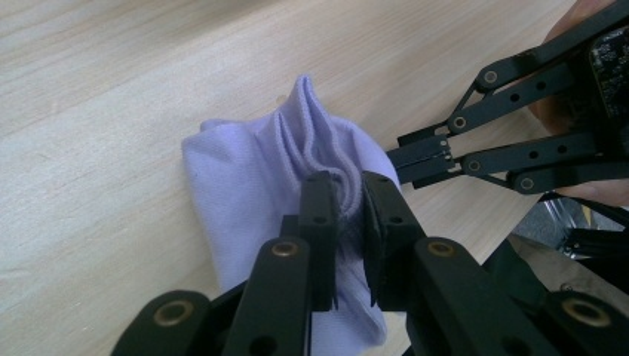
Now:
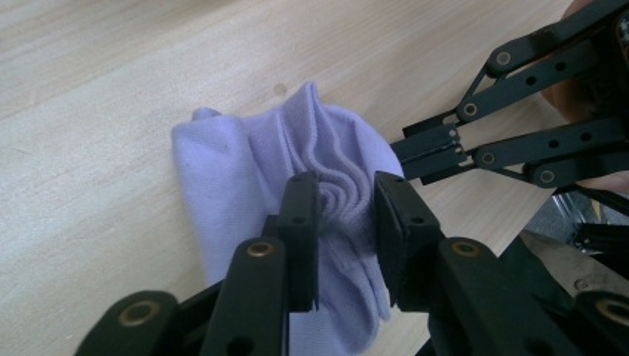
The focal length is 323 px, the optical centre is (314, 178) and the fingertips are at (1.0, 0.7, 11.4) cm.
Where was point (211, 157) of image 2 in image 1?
[216, 166]
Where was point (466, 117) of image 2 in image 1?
[456, 130]
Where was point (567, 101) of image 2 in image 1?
[549, 115]
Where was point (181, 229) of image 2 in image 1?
[189, 230]
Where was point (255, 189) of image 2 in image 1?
[259, 192]
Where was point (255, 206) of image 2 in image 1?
[260, 209]
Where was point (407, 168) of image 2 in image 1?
[400, 173]
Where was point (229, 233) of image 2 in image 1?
[236, 237]
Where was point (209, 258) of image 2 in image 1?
[220, 260]
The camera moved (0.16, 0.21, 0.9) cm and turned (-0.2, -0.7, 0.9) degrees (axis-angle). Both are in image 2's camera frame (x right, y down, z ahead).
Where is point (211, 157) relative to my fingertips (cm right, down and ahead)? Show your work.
Same point in image 1: (216, 166)
Lens distortion: small
Corrected for the turn = (216, 166) rotated by (0.2, 0.7, -0.9) degrees = (220, 166)
Shift in x = 220 - 211 = 9 px, too small to triangulate
Estimated depth ≈ 10.2 cm
Right of the camera = (x - centre x) · depth / focal length = (211 - 314) · 10.2 / 323 = -3.3 cm
Down from the camera = (y - centre y) · depth / focal length = (157 - 178) · 10.2 / 323 = -0.7 cm
Offset = (right, down, depth) - fingertips = (-3.3, -0.7, 10.2) - (1.0, 0.7, 11.4) = (-4.3, -1.4, -1.2) cm
Between the fingers? maybe
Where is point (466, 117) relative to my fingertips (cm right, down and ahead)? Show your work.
Same point in image 1: (456, 130)
Lens distortion: small
Corrected for the turn = (456, 130) rotated by (0.2, 0.7, -0.9) degrees = (460, 126)
Shift in y = 126 - 117 = 9 px, too small to triangulate
Estimated depth ≈ 12.0 cm
Right of the camera = (x - centre x) · depth / focal length = (466 - 314) · 12.0 / 323 = 5.6 cm
Down from the camera = (y - centre y) · depth / focal length = (117 - 178) · 12.0 / 323 = -2.3 cm
Offset = (right, down, depth) - fingertips = (5.6, -2.3, 12.0) - (1.0, 0.7, 11.4) = (4.6, -3.0, 0.6) cm
Between the fingers? no
